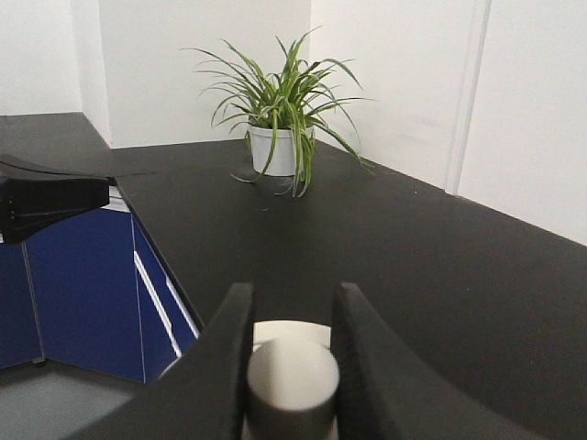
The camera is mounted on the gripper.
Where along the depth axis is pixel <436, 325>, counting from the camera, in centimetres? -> 63.2 cm
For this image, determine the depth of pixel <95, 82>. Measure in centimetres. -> 147.5 cm
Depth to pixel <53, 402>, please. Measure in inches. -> 55.7 in
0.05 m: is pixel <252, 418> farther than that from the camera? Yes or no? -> Yes
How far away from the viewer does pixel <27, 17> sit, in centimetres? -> 169.7 cm
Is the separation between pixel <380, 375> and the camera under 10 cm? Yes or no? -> Yes
